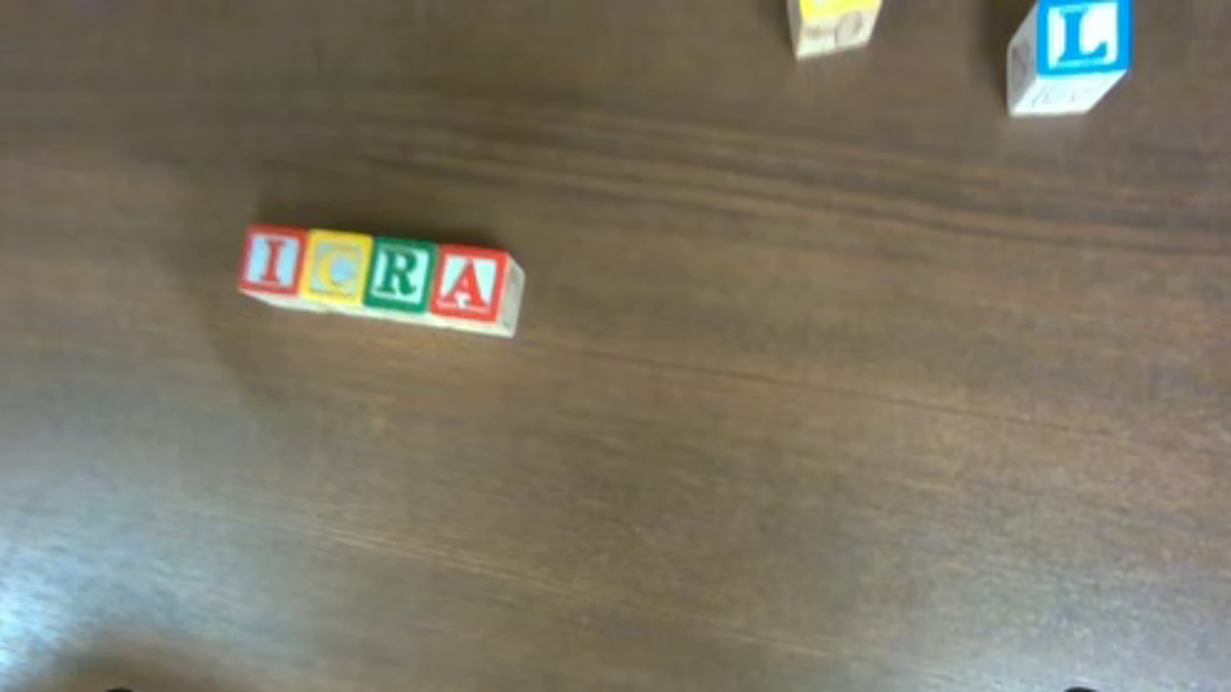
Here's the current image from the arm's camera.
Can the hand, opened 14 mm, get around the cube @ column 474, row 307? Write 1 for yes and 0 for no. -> 0
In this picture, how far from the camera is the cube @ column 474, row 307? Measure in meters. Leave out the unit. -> 0.336
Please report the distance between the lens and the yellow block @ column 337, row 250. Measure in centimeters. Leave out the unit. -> 35.0
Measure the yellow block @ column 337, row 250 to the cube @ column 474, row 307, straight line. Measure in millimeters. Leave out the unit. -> 68
